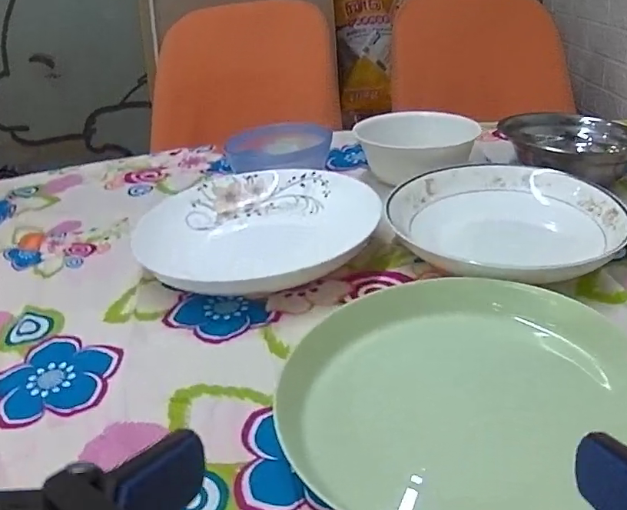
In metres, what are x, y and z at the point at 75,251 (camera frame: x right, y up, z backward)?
(-0.203, 0.005, -0.458)

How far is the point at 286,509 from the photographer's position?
0.219 m

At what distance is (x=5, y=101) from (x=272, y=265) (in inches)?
61.13

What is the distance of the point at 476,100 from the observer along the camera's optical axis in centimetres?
105.1

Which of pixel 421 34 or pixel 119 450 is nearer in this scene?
pixel 119 450

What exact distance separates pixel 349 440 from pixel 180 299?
6.75 inches

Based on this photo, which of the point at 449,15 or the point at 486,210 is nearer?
the point at 486,210

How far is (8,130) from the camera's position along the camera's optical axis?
1582 mm

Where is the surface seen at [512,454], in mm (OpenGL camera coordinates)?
(85, -87, -229)

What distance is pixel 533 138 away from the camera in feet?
1.659

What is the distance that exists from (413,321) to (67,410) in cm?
20.1

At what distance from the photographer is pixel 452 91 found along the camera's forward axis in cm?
104.8

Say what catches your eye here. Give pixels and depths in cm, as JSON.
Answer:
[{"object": "green plate", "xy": [469, 413], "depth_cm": 25.5}, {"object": "tablecloth", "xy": [56, 324], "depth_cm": 36.2}]

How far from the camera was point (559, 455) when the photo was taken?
0.222 metres

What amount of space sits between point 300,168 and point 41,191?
1.070ft

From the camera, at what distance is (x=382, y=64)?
1363mm

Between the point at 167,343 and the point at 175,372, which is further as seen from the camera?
the point at 167,343

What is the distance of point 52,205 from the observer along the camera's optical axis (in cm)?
56.3
